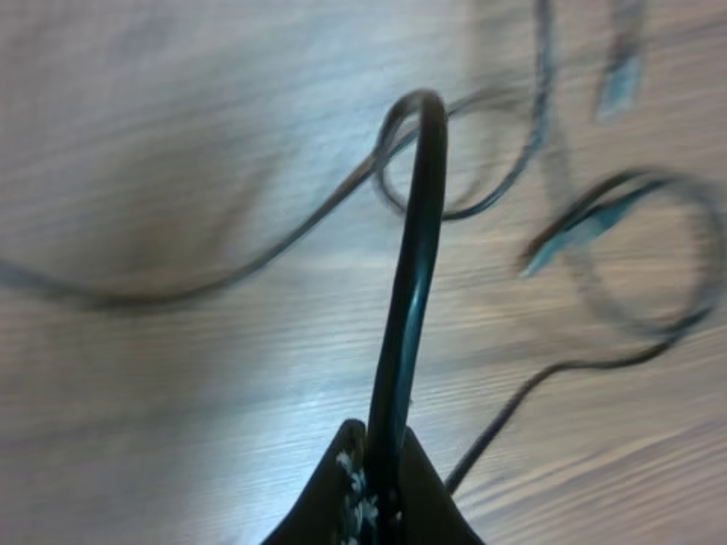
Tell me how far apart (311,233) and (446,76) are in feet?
0.367

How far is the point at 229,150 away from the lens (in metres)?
0.251

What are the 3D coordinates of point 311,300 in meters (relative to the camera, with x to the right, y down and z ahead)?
(-0.029, 0.016, 0.274)

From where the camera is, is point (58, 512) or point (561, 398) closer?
point (58, 512)

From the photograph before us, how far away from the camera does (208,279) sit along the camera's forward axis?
0.262m

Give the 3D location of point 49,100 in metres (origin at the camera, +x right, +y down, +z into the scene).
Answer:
(-0.145, -0.080, 0.233)

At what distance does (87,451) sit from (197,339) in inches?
3.32

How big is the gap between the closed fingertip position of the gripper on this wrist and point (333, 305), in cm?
18.4

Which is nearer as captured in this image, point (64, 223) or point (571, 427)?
point (64, 223)

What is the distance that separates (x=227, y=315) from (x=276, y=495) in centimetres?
11.5

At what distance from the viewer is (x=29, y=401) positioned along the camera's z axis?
0.257m

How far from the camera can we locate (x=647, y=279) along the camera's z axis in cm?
31.3

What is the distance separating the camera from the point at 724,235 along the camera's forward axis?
31.8 centimetres

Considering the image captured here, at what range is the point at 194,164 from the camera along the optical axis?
25.0 centimetres

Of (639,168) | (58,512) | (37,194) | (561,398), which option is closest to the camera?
(37,194)

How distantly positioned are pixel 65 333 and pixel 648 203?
1.126ft

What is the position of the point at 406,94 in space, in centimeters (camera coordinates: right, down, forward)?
(2.3, -9.5, 26.2)

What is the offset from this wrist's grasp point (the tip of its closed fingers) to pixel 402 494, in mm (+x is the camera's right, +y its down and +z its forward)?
(2, -4, -30)

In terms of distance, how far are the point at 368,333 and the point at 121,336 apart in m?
0.131

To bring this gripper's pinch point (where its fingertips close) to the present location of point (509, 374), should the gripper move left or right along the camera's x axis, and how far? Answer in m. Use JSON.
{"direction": "right", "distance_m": 0.089}

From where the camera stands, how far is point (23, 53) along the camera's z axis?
227 millimetres

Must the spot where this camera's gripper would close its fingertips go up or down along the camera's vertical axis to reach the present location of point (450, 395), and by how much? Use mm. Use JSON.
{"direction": "down", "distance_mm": 43}

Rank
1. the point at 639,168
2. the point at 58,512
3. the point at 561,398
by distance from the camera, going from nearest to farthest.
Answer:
1. the point at 58,512
2. the point at 639,168
3. the point at 561,398

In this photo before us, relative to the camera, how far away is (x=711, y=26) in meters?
0.287

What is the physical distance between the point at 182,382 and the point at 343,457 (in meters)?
0.218

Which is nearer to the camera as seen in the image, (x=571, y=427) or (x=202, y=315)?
(x=202, y=315)

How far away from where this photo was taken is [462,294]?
0.954 feet
